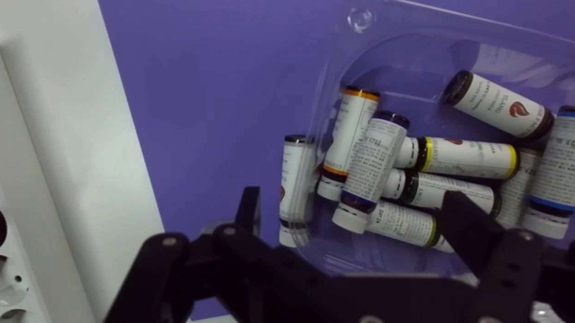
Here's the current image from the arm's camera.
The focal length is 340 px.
Give an estimate of the distance between the surface at (27, 188) and the surface at (152, 280). Reply in plain English.
8.8 in
What depth would a depth sensor at the camera report for the surface at (347, 238)? Reply in plain English.
9.7 in.
Estimate how far from the lens the surface at (393, 115) is. Reply in plain English.
Around 8.1 in.
Quick one: the surface at (393, 158) nearer the lens than the surface at (27, 188)? (yes/no)
Yes.
what depth is the surface at (551, 195) at
Reply in plain English.
Close to 7.7 in.
What's the depth of the surface at (279, 173) in this frame? Reply in plain English.
10.0 in.
